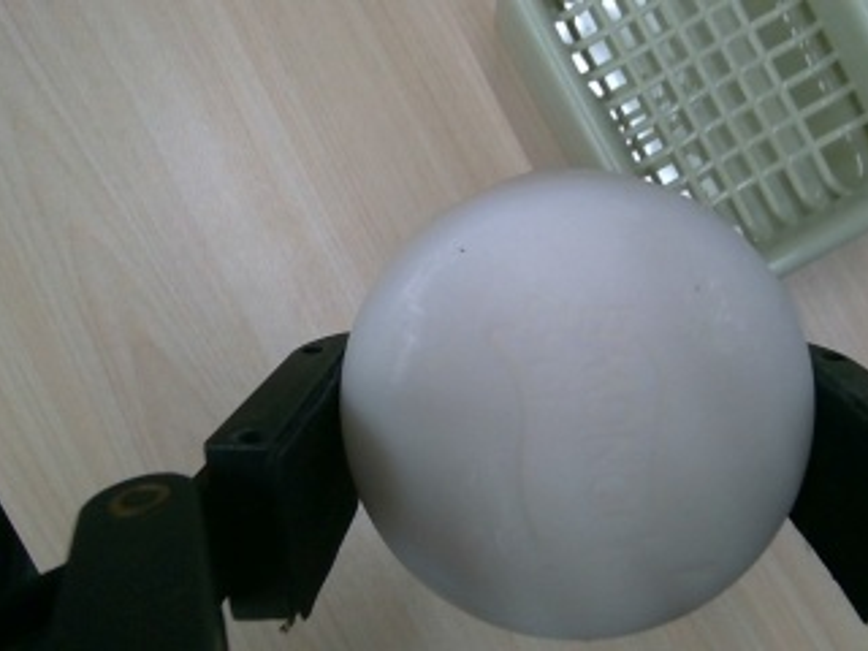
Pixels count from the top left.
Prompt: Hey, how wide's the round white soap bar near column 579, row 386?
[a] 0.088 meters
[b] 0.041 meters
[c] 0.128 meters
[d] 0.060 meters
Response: [d]

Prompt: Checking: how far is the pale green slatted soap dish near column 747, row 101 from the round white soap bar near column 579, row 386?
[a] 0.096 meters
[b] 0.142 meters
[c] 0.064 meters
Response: [b]

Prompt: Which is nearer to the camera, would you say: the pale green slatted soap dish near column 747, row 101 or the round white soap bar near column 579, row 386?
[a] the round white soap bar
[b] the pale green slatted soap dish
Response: [a]

